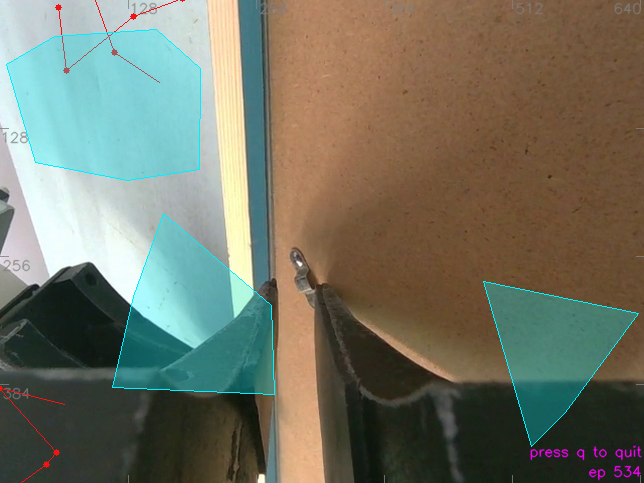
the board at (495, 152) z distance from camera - 9.7 centimeters
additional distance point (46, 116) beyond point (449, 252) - 22.1 centimeters
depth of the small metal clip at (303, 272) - 15.7 centimeters
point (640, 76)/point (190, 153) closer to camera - point (640, 76)
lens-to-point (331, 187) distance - 13.4 centimeters
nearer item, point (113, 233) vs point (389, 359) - point (389, 359)
